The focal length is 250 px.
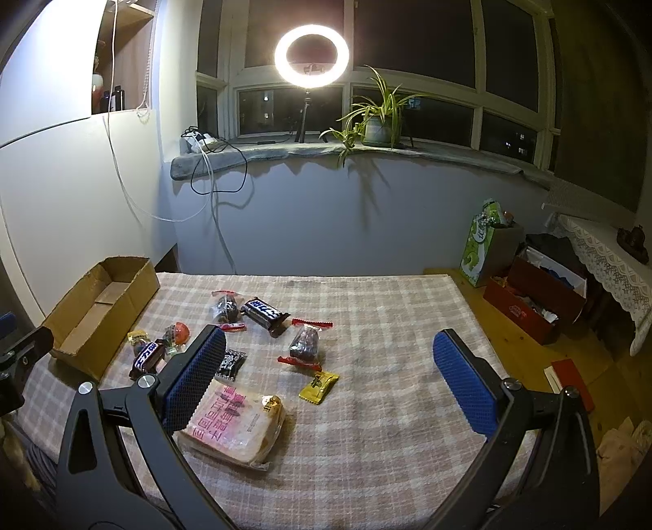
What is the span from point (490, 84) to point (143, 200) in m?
2.04

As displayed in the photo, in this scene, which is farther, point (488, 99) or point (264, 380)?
point (488, 99)

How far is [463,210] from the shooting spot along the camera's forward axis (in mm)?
815

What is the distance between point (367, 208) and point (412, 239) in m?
0.20

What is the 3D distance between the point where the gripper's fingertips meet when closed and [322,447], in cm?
17.2

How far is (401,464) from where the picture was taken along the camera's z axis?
181 millimetres

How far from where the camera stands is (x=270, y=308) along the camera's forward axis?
0.37 m

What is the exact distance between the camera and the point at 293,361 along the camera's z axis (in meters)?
0.29

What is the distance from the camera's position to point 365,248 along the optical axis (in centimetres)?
88.8

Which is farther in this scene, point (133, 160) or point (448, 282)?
point (133, 160)

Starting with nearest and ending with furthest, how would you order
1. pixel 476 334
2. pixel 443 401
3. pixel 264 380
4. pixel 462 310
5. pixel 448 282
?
pixel 443 401 → pixel 264 380 → pixel 476 334 → pixel 462 310 → pixel 448 282

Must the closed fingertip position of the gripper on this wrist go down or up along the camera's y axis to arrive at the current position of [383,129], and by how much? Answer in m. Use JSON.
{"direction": "up", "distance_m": 0.432}

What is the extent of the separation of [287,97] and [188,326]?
1418 mm

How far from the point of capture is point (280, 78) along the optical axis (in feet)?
3.84

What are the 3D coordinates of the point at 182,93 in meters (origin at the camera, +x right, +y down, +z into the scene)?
(-0.581, -0.658, 0.720)

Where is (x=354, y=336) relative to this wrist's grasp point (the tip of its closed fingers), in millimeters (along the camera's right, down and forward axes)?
(37, 75, 217)

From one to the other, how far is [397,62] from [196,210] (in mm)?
1397

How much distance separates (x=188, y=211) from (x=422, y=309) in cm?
82.3

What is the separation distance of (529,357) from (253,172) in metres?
1.04

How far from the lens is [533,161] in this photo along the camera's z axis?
4.531 feet

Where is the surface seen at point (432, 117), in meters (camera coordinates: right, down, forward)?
(0.669, -0.904, 1.329)

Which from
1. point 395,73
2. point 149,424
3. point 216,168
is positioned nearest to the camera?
point 149,424

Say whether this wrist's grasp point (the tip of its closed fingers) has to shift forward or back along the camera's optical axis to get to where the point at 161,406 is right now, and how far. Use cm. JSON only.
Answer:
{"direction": "back", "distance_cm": 7.4}

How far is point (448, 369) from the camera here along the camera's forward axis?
91mm

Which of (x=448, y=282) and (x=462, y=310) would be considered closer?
(x=462, y=310)

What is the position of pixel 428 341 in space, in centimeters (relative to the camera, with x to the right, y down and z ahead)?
(14.7, 12.0, 33.1)

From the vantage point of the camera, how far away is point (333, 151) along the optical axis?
2.358ft
